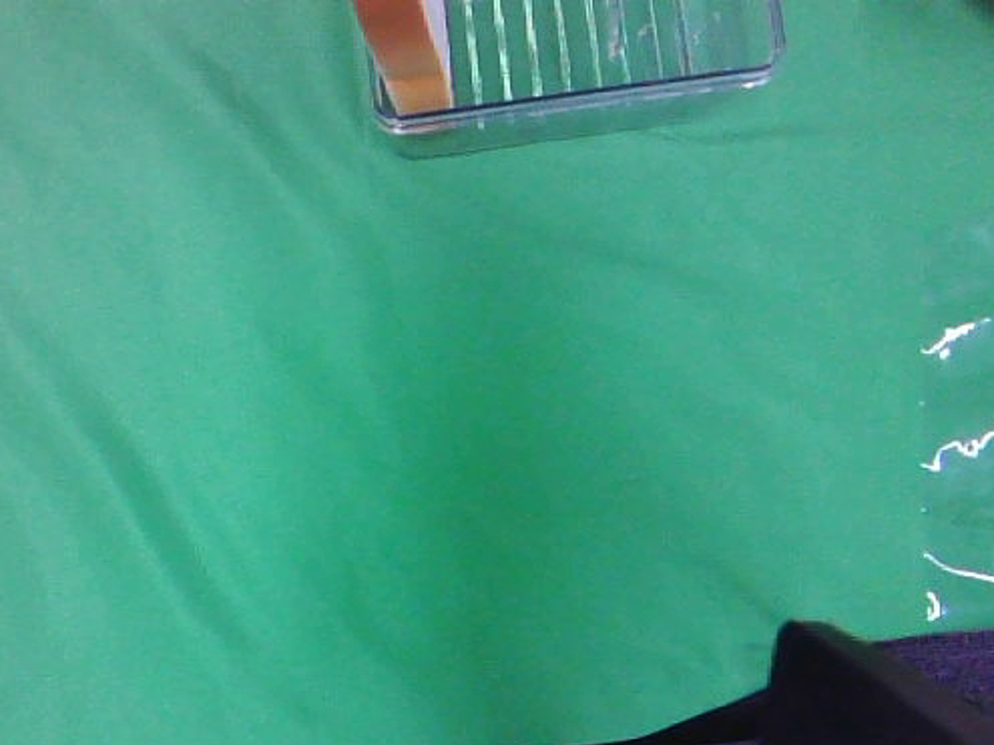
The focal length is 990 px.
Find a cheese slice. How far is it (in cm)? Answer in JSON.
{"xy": [406, 35], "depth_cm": 30.2}
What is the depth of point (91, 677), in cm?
36.9
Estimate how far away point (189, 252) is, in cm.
37.8
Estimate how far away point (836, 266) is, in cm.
36.1
